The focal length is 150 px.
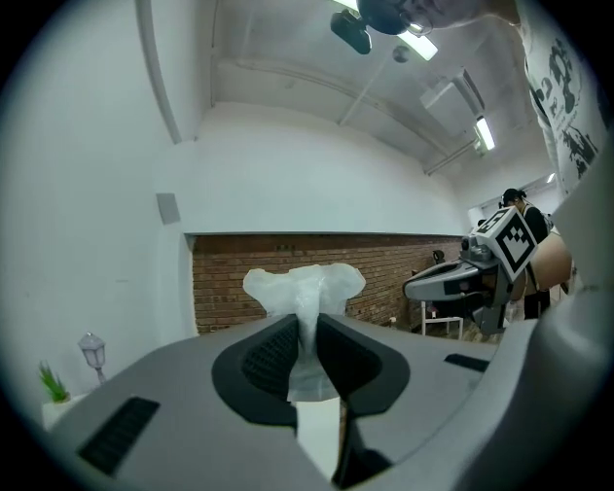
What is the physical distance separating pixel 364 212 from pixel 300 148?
47.24 inches

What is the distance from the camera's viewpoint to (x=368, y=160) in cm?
213.9

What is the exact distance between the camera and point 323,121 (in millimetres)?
1997

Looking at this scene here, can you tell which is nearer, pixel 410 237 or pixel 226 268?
pixel 226 268

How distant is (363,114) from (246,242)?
280.4 centimetres

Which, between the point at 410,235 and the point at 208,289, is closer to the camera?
the point at 208,289

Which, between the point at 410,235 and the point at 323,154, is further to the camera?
the point at 410,235

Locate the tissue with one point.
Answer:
[306,305]

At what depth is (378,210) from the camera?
6.438 feet

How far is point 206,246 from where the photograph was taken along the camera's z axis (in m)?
1.272

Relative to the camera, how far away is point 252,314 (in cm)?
127.8

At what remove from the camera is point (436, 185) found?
3.117 meters

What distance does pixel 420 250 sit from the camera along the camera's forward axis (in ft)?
7.636

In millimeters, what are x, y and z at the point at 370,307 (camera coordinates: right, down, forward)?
(810, 805, 1722)

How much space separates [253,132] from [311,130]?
0.871m

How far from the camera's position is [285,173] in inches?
60.81

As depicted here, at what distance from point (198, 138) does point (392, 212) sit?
283.3cm

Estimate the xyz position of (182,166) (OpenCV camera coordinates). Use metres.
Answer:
(-1.125, -0.707, 0.991)
